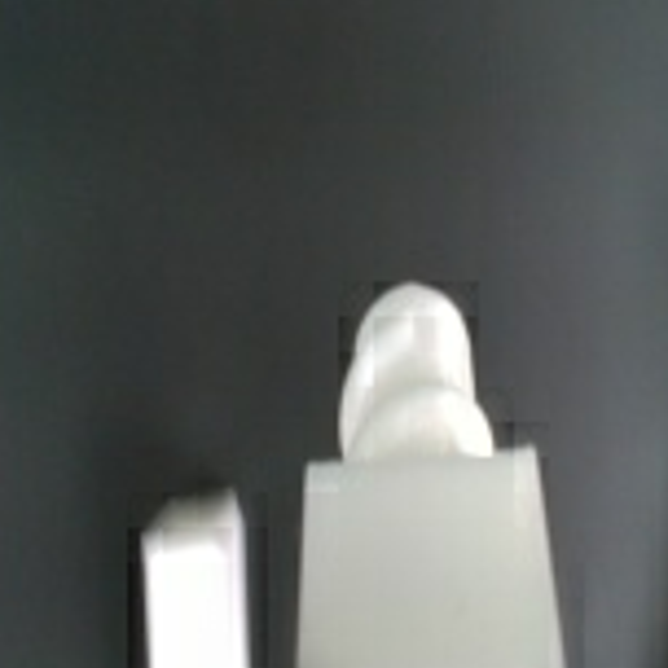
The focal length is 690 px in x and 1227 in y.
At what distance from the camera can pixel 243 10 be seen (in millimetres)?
219

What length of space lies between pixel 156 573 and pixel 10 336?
70mm

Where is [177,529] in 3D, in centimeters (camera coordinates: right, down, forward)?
(-4.5, 3.2, 20.4)

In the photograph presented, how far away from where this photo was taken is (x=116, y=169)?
22.3cm

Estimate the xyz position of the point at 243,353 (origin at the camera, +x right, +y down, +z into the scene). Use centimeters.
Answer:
(-2.9, 0.4, 22.4)

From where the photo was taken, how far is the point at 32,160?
0.22 metres

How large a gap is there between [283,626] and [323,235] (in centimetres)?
7.3

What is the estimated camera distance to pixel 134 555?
228mm

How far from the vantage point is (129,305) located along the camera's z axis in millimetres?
224

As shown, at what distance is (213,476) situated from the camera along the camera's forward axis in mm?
226

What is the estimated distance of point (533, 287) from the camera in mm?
219

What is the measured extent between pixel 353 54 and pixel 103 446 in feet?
0.35

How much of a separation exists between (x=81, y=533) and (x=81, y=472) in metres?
0.01

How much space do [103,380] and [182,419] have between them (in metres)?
0.03

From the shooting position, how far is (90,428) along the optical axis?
227 mm

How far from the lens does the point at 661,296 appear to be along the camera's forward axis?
0.713ft

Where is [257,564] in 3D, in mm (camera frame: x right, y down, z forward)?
(-25, 42, 227)

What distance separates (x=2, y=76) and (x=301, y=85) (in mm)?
91
